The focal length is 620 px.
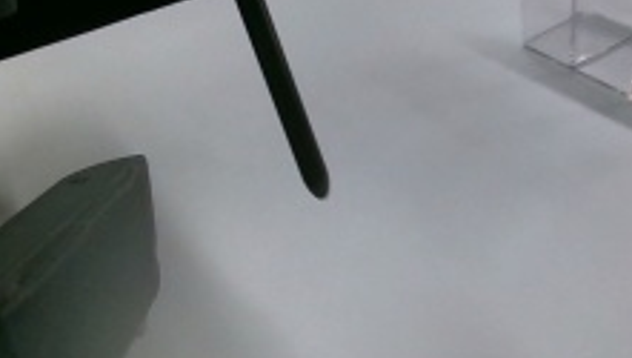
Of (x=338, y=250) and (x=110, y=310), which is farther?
(x=338, y=250)

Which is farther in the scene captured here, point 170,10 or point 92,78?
point 170,10

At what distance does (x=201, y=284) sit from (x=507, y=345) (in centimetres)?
12.7

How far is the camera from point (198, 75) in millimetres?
414

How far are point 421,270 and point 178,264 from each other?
107 mm

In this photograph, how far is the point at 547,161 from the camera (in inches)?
10.88

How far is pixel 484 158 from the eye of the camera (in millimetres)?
288

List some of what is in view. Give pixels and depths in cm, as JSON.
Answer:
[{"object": "brush handle", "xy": [261, 27], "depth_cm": 16.2}]

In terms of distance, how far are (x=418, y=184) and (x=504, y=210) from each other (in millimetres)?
43

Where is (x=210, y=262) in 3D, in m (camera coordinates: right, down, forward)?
(-0.045, 0.036, 0.277)

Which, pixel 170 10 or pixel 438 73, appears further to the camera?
pixel 170 10

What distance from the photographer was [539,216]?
0.253 metres

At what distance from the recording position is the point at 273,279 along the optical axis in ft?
0.856

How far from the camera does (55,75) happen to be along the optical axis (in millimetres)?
461

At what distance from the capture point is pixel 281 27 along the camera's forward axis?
1.459ft

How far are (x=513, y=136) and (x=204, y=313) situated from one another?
16.4cm

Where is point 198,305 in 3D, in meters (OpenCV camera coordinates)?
(-0.046, 0.050, 0.259)

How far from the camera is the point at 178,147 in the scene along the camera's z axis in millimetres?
353
